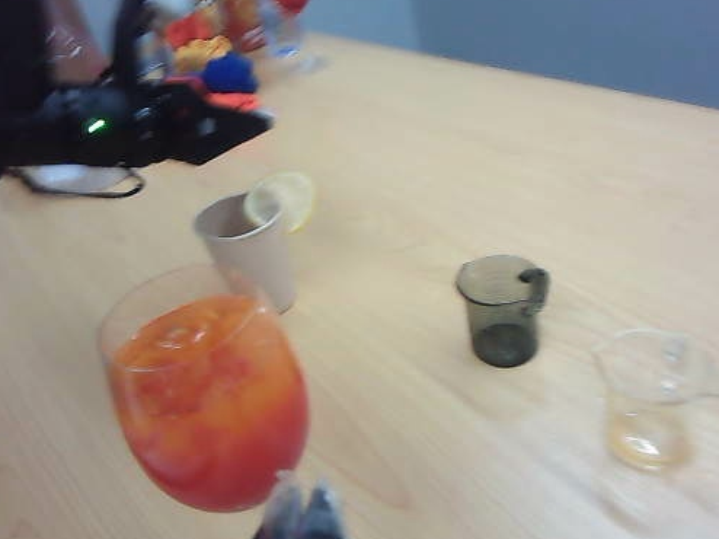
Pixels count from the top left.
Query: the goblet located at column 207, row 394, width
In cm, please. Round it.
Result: Something like 7 centimetres.
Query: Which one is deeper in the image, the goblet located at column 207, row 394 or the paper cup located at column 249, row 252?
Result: the paper cup
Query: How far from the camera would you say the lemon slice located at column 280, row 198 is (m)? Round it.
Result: Roughly 0.55 metres from the viewpoint.
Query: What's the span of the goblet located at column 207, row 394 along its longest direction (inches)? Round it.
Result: I'd put the goblet located at column 207, row 394 at 4 inches.
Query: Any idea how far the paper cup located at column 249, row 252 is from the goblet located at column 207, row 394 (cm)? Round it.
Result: It comes to 28 centimetres.
